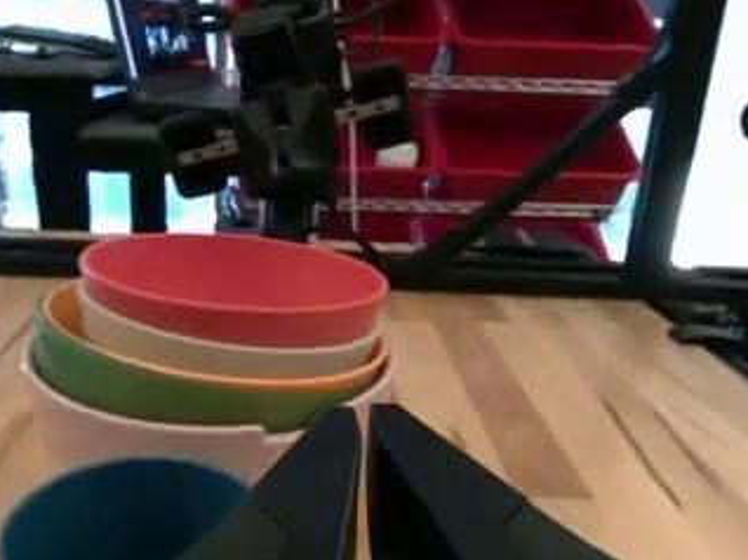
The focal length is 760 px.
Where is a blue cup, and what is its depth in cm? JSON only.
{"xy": [107, 523], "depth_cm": 25.2}
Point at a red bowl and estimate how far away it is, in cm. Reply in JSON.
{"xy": [234, 288], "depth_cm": 42.7}
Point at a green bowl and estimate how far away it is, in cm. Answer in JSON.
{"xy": [132, 389], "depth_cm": 30.4}
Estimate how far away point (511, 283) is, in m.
0.786
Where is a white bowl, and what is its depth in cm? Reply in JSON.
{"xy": [139, 342], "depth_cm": 31.0}
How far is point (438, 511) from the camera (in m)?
0.071
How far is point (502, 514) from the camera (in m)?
0.071
